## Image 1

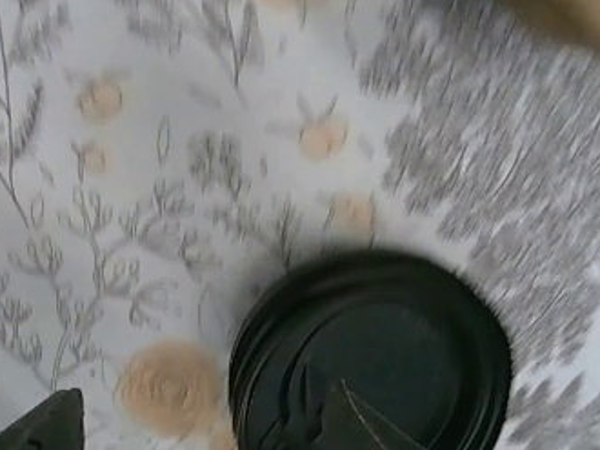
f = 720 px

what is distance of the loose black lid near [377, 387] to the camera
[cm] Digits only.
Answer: 23.4
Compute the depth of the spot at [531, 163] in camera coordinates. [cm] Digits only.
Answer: 24.2
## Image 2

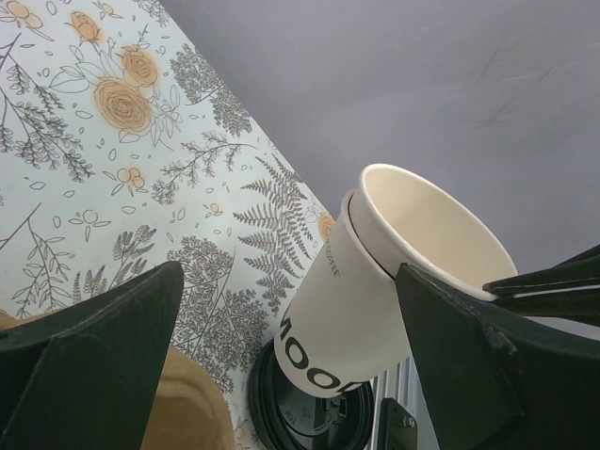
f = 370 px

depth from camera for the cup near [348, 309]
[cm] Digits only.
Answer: 17.1
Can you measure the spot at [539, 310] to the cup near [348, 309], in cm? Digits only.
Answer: 7.5
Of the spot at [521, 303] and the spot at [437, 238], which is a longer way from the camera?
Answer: spot at [437, 238]
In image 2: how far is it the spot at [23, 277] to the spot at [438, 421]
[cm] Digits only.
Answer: 18.6
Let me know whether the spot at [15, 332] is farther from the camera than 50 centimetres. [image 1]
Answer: no
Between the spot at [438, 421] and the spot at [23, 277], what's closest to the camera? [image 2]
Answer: spot at [438, 421]
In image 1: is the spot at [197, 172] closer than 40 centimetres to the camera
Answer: yes
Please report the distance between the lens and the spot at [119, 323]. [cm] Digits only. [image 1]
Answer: 24.4
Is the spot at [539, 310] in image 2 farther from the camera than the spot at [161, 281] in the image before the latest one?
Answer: no
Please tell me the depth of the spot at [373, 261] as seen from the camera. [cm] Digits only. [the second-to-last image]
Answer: 22.3
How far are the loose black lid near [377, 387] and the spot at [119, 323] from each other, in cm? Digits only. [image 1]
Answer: 9.1
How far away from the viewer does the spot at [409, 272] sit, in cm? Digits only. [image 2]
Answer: 13.7
